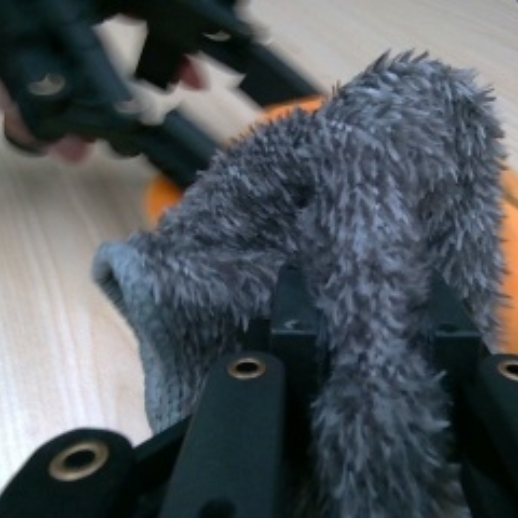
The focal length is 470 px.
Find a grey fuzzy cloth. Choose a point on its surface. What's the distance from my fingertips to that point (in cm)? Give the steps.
Where the fingertips would meet: at (345, 286), depth ≈ 11.2 cm
Grey fuzzy cloth: at (350, 193), depth ≈ 8.7 cm
Forward = object depth − fingertip depth = 8.7 − 11.2 = -2.5 cm
Right of the fingertips ≈ -0.1 cm
Down from the fingertips ≈ -1.9 cm
Straight-line distance = √(forward² + right² + down²) = √((-2.5)² + (-0.1)² + (-1.9)²) = 3.1 cm
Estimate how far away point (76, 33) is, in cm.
13.5
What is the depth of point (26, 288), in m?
0.206
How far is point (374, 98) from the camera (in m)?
0.095
